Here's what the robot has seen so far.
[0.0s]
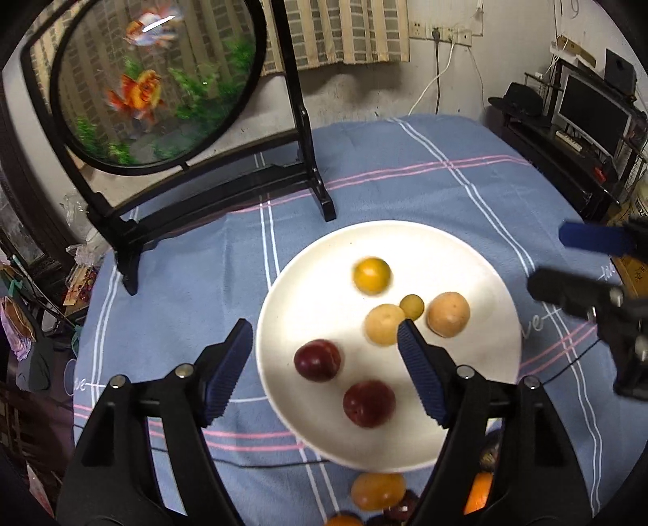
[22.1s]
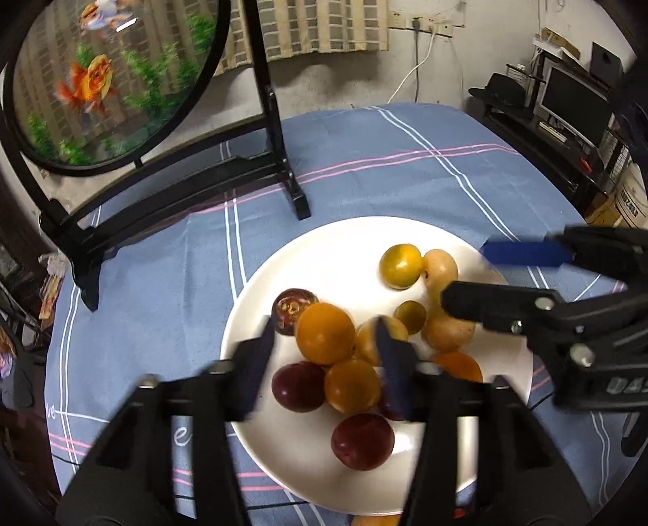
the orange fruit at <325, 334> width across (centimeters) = 4.3
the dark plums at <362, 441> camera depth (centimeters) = 11.8
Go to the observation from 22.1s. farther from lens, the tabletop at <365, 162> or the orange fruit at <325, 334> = tabletop
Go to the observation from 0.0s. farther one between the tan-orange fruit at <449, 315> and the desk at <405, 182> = desk
